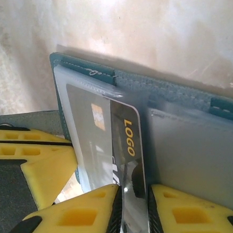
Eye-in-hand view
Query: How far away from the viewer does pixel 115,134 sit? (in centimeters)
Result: ~9.2 centimeters
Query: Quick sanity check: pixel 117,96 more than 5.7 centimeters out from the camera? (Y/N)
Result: Y
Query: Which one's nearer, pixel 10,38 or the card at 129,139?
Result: the card at 129,139
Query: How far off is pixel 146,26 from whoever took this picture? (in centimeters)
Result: ~7.2 centimeters
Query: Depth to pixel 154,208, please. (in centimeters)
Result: ~6.8 centimeters
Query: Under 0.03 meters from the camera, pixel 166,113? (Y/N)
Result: N
